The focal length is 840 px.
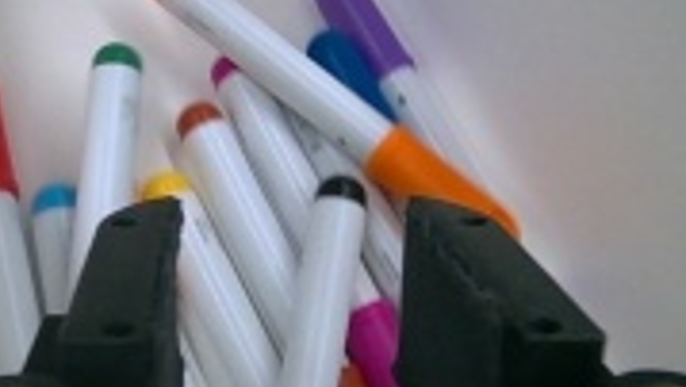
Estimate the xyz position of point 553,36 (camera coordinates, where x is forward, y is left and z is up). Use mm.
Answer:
(236, -55, 42)

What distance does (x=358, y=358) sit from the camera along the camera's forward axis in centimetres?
22.9

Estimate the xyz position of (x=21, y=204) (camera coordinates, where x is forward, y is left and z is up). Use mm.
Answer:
(232, 94, -3)

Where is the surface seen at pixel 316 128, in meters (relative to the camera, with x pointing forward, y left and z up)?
(0.247, 0.009, 0.019)

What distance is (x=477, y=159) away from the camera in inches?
10.65

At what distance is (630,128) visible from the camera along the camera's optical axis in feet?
0.728

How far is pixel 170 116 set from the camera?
259mm

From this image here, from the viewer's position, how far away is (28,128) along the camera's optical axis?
246mm

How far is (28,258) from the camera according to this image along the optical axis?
0.225m

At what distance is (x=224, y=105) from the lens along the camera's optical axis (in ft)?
0.838

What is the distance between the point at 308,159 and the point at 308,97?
1.9cm

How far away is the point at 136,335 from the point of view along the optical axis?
72 millimetres

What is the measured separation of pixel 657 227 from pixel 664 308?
22 mm

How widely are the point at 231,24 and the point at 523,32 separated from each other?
8.3 cm

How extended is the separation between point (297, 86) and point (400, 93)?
42 mm

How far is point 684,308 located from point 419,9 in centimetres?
12.2

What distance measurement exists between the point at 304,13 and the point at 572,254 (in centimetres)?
11.7

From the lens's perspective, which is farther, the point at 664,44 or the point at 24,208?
the point at 24,208

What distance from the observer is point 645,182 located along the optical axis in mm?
223
